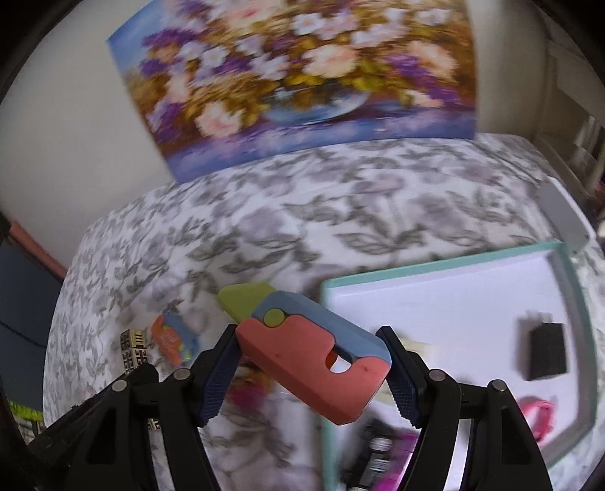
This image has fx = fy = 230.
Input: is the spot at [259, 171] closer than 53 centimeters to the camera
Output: yep
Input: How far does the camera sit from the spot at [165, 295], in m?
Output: approx. 0.273 meters
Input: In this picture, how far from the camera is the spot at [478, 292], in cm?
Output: approx. 17.9 centimeters
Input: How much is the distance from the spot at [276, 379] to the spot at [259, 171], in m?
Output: approx. 0.338 meters
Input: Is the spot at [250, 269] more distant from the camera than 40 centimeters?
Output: nope
